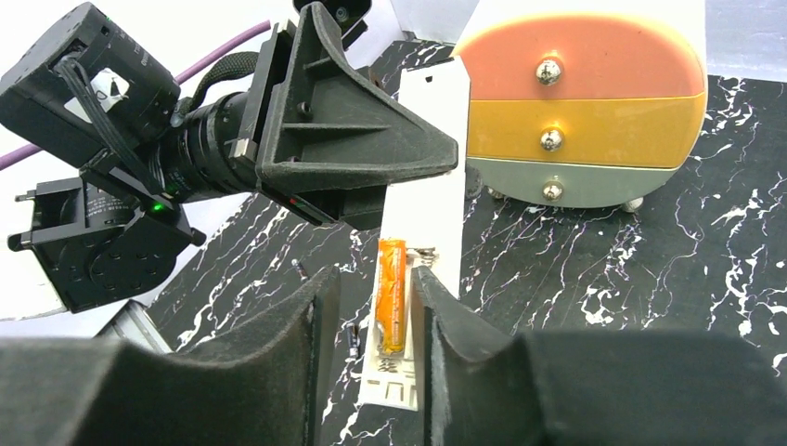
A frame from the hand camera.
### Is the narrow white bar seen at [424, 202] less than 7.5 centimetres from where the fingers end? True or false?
True

